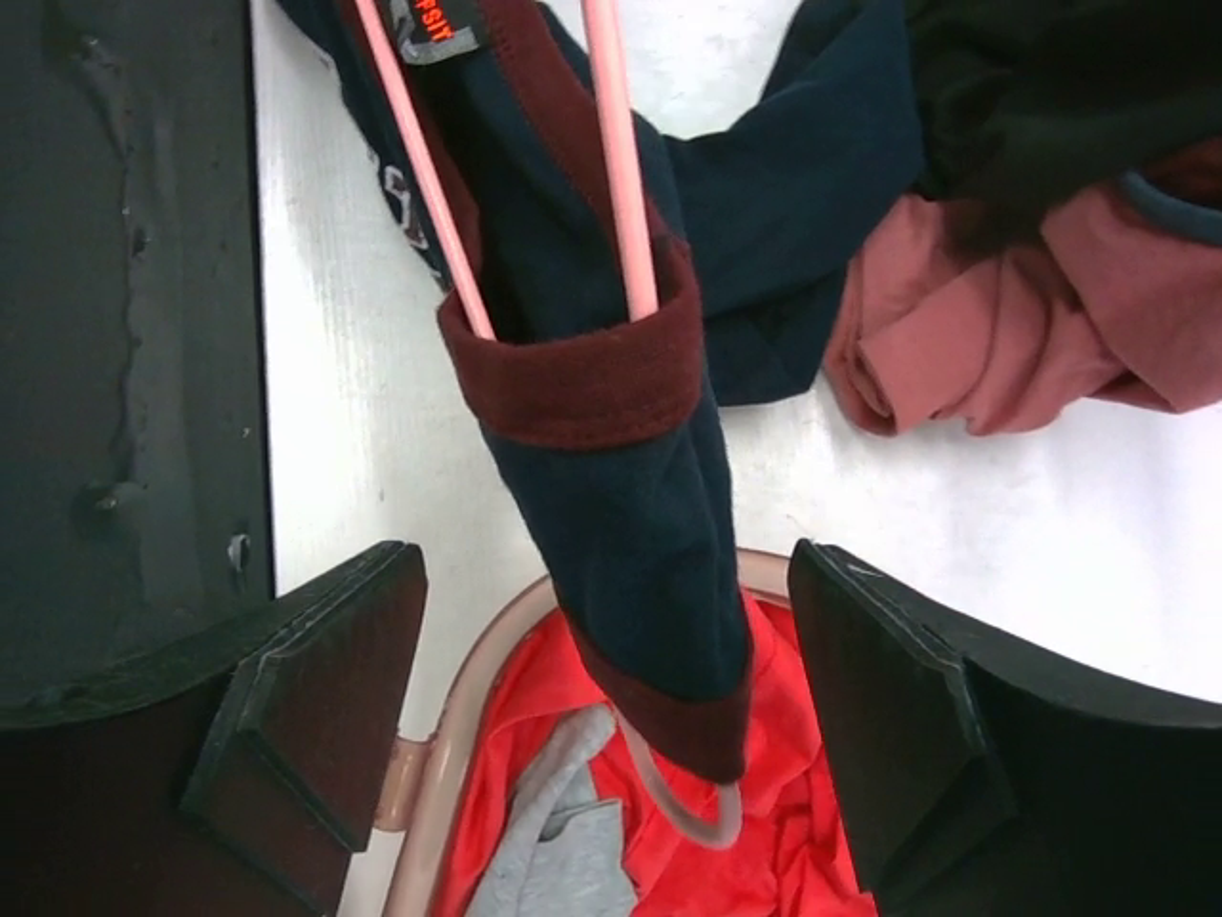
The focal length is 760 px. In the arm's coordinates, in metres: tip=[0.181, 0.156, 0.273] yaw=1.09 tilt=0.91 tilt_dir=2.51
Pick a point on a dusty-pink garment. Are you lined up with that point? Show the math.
Dusty-pink garment: at (993, 325)
Where the gripper would land, going straight down: (502, 501)
Offset right in the picture ≈ 0.256 m
Offset up in the picture ≈ 0.097 m
Picture right, in the arm's axes = (cos(yaw), sin(yaw)) = (cos(1.09), sin(1.09)) = (0.462, 0.887)
Picture up, in the arm's axes = (-sin(yaw), cos(yaw)) = (-0.887, 0.462)
Move = offset right · picture right + offset up · picture up = 0.256 · (0.462, 0.887) + 0.097 · (-0.887, 0.462) = (0.032, 0.272) m
Goal = tip + move = (0.181, 0.156) + (0.032, 0.272) = (0.213, 0.428) m
Distance to move = √(0.032² + 0.272²) = 0.274 m
Lined up (within 0.02 m)? 0.274 ≥ 0.02, so no
